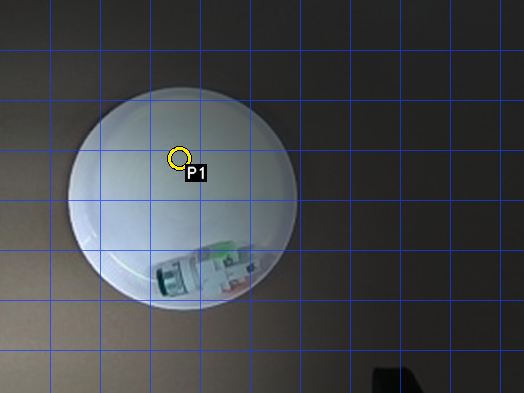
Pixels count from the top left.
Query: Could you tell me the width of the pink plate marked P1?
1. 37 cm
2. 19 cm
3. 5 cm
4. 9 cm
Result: 2
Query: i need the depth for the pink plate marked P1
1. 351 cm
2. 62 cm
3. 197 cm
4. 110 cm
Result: 2
